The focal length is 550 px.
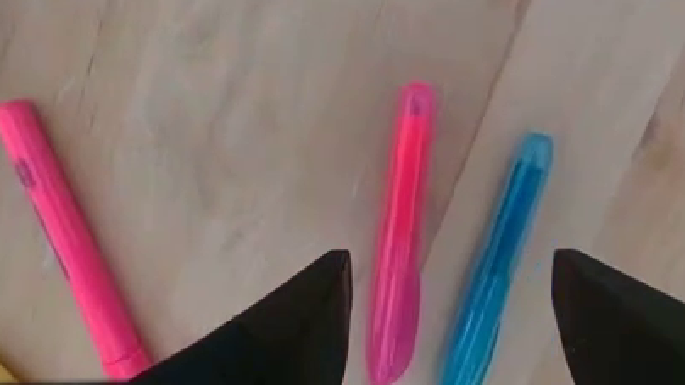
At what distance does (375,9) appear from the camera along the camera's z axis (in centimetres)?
14.5

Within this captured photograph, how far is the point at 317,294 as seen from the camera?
8.4cm

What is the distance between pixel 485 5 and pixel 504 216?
58 mm

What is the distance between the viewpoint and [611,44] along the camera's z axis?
0.144 m

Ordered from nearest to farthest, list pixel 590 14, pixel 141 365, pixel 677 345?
pixel 677 345, pixel 590 14, pixel 141 365

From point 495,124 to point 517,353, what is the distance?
0.236 ft

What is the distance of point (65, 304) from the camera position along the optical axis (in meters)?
0.167

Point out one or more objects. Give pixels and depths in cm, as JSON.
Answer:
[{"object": "blue marker", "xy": [492, 282], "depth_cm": 15.5}, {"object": "pink marker", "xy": [397, 263], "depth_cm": 15.4}]

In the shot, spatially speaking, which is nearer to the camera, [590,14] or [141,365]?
[590,14]

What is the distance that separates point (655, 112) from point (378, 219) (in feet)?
0.280

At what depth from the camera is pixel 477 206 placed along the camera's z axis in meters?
0.156

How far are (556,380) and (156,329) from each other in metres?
0.123

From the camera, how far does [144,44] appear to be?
0.491 ft

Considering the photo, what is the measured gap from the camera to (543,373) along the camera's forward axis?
16.8 centimetres

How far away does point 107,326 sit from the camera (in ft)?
0.530

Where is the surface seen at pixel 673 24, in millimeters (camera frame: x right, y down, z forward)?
(92, -47, 142)

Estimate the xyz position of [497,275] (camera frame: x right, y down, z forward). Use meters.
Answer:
(0.045, 0.024, 0.154)
